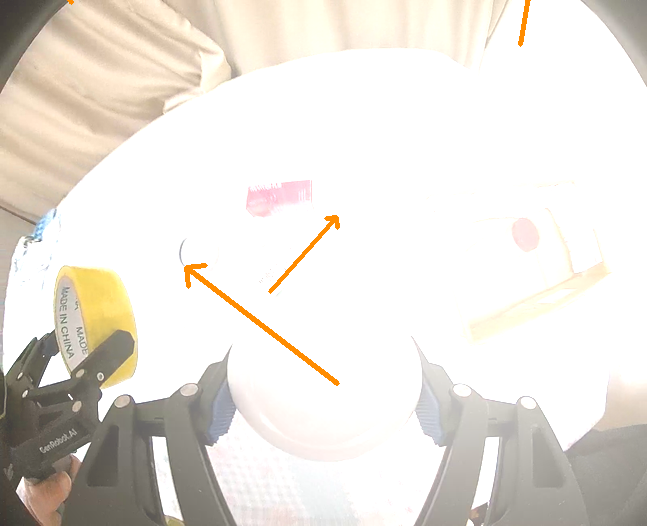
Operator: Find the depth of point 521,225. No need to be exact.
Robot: 280 millimeters
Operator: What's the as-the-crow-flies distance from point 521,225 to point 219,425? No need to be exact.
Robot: 411 millimeters
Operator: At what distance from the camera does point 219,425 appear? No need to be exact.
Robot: 66 millimeters
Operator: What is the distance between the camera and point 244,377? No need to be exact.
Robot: 82 millimeters
